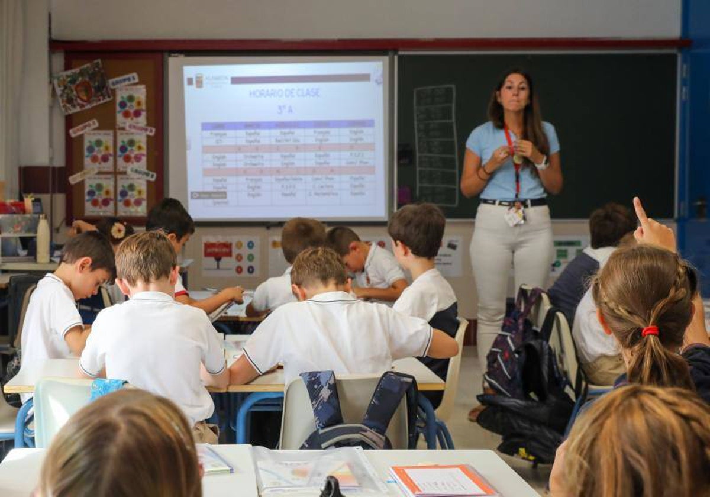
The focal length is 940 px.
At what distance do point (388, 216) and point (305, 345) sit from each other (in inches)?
161

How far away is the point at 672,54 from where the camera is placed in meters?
6.85

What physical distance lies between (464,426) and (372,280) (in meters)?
0.95

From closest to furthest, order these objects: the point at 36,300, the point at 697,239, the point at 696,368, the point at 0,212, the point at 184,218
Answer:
the point at 696,368
the point at 36,300
the point at 184,218
the point at 0,212
the point at 697,239

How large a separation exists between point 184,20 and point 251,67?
0.59 metres

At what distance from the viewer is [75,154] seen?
269 inches

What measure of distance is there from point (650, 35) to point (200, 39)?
10.8ft

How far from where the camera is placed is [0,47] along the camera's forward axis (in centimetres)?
623

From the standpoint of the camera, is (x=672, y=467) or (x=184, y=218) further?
(x=184, y=218)

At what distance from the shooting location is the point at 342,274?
3.07 metres

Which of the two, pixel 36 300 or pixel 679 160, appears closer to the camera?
pixel 36 300

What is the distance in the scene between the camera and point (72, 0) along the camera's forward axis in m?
6.77

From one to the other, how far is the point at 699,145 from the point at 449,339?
433 centimetres

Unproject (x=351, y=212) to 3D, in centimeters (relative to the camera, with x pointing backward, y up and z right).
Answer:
(-691, 26, -2)

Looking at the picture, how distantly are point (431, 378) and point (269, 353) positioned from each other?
1.78ft

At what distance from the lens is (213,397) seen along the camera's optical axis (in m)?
3.67

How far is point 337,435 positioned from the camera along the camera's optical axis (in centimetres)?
249

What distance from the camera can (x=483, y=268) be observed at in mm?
5324

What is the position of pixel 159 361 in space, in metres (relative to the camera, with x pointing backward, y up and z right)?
(-2.68, -0.32, -0.56)

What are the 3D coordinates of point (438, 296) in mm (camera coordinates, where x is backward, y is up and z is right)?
(-3688, -189, 329)

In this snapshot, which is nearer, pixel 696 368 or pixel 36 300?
pixel 696 368

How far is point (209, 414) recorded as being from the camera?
9.11 feet

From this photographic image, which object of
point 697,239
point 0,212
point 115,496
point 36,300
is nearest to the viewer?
point 115,496
